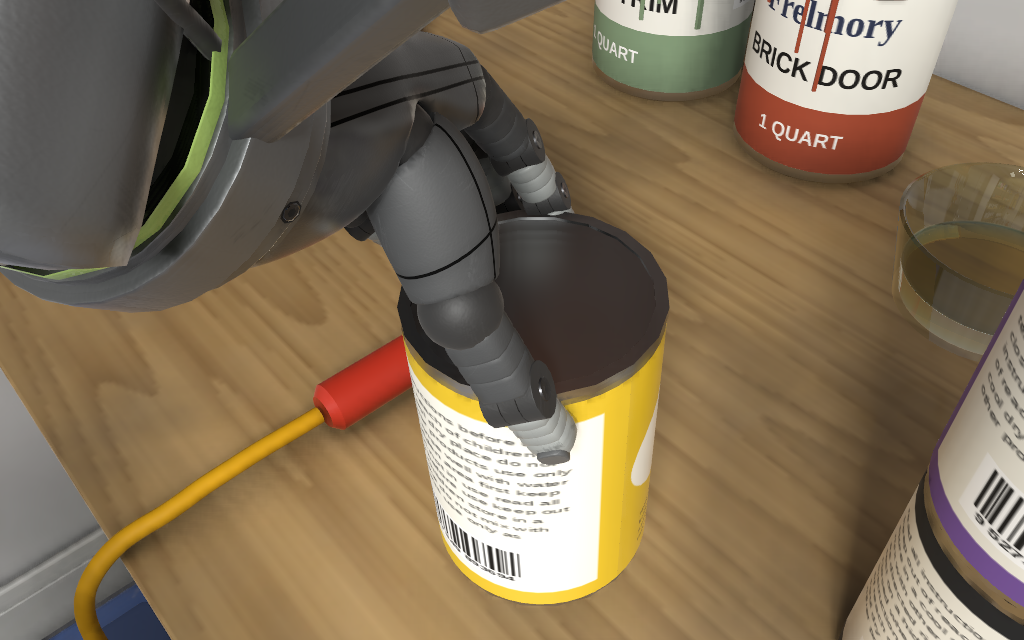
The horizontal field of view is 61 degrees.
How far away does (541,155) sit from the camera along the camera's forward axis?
25.3 cm

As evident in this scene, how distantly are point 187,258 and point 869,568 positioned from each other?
313mm

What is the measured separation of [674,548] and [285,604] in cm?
15.7

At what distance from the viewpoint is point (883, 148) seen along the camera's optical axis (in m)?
0.52

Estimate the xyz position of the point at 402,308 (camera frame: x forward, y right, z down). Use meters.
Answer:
(0.241, -0.030, -0.003)

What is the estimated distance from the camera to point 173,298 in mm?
135

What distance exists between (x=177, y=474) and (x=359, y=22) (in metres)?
0.34

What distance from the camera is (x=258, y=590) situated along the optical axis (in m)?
0.35

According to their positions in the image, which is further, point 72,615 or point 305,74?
point 72,615

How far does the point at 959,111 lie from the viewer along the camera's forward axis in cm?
59.0

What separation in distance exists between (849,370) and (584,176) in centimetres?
20.2

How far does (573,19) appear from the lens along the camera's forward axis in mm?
695

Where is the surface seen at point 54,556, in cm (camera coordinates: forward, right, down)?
(122.4, -63.8, 33.0)

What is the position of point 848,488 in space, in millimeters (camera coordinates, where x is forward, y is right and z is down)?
(377, 145, 72)

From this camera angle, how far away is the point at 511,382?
19.8 centimetres

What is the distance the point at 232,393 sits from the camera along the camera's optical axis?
1.382ft

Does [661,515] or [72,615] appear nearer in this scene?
[661,515]

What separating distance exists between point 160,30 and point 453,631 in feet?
0.91

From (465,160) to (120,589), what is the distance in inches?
53.91

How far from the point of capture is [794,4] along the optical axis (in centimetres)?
47.6

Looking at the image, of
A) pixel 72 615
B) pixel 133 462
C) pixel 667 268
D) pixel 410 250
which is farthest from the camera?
pixel 72 615

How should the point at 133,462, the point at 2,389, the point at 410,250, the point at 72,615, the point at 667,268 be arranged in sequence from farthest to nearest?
1. the point at 72,615
2. the point at 2,389
3. the point at 667,268
4. the point at 133,462
5. the point at 410,250

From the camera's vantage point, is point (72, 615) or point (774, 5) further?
point (72, 615)
